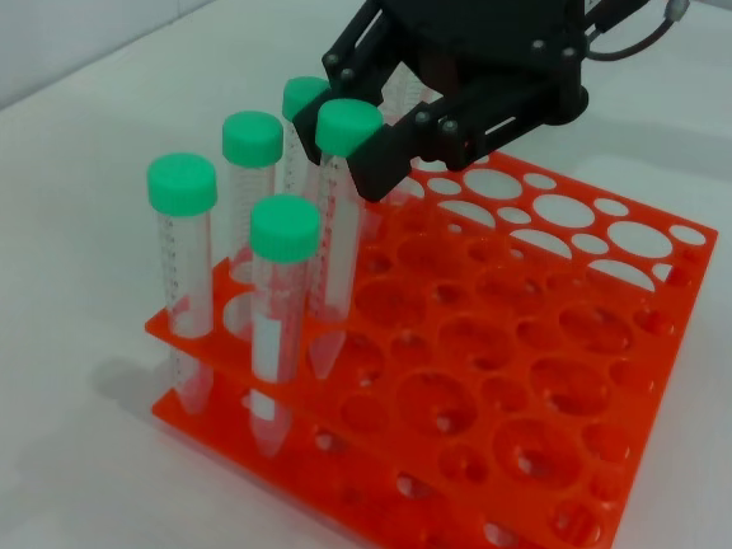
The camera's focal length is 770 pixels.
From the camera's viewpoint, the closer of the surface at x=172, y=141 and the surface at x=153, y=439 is the surface at x=153, y=439.
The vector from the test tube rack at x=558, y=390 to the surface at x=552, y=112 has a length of 0.10 metres.
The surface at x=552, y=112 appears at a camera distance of 0.24 metres.
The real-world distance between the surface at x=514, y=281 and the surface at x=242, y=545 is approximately 0.15 metres.
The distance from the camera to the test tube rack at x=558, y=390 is 0.28 metres.
